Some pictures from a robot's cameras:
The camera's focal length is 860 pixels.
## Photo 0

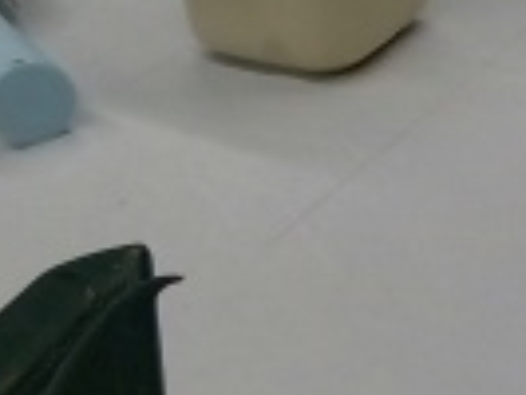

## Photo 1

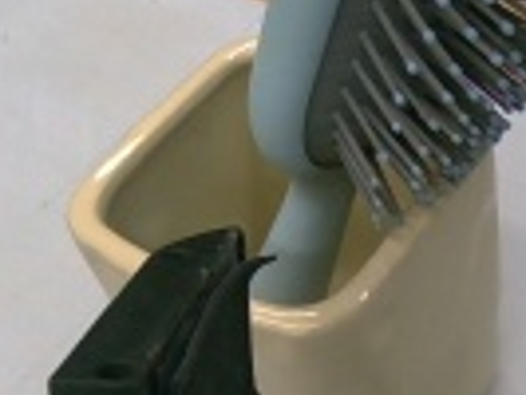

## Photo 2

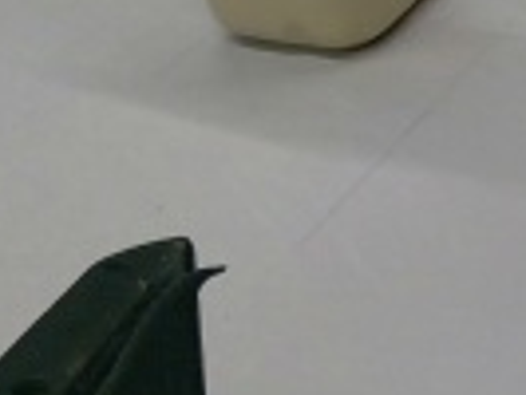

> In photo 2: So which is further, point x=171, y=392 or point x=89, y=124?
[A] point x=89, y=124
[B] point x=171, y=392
A
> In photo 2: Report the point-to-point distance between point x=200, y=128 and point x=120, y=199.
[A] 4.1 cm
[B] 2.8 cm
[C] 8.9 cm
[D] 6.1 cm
A
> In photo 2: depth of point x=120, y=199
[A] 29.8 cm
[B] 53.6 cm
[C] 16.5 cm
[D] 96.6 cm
A
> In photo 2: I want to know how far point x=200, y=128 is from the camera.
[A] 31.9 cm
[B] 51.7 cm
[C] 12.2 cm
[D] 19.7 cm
A
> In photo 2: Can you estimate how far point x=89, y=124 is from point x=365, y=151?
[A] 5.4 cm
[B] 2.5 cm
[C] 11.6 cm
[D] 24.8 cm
C
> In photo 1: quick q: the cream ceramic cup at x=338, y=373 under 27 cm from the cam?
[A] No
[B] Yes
B
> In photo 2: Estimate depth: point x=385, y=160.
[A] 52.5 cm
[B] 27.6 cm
B
